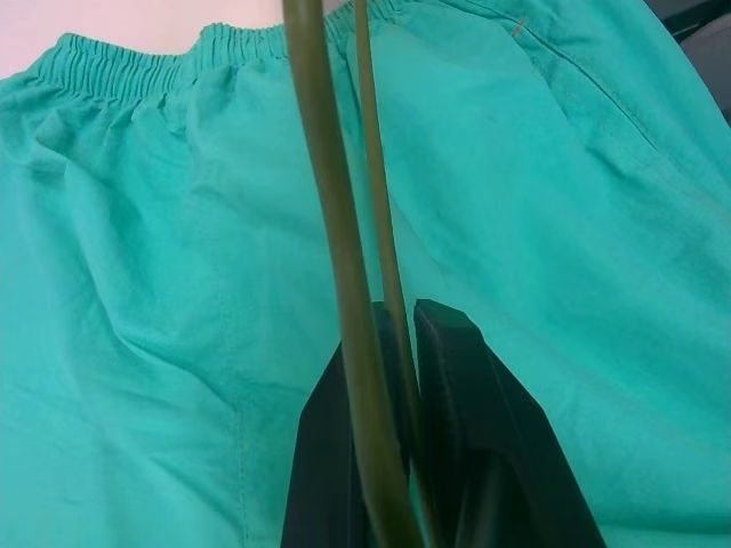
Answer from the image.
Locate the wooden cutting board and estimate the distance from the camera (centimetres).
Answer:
I don't see any wooden cutting board in this image.
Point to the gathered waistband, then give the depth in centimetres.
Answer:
column 127, row 75, 20.6 cm
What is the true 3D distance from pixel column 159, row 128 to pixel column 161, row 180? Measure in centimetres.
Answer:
2.6 cm
